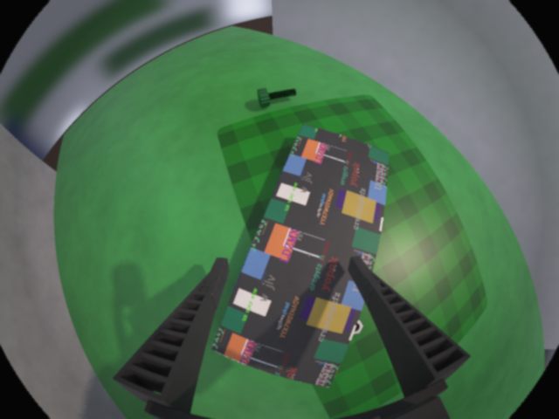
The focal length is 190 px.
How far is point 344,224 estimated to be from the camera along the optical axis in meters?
0.159

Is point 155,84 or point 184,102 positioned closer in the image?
point 184,102

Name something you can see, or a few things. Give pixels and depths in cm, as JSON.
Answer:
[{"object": "box", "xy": [307, 260], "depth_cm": 14.9}, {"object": "bolt", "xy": [273, 95], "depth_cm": 23.8}]

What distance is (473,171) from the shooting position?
0.214m

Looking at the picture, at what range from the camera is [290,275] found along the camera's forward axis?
0.145m

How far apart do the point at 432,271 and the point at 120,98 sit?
27.07 inches

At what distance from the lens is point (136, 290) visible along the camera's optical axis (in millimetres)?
162

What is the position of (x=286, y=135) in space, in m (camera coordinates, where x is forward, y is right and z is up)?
(0.229, 0.009, 0.092)

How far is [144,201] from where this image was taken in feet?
0.661

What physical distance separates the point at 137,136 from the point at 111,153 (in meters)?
0.063

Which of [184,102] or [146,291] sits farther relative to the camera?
[184,102]

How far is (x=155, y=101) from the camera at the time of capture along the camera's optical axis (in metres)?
0.280

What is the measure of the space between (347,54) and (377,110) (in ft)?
1.270

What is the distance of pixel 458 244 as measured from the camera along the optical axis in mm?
171

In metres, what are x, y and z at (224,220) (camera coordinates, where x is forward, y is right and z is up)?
(0.191, -0.056, -0.011)

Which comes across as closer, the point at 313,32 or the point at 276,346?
the point at 276,346

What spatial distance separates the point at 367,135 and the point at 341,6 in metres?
0.492

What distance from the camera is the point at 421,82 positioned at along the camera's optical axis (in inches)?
12.91
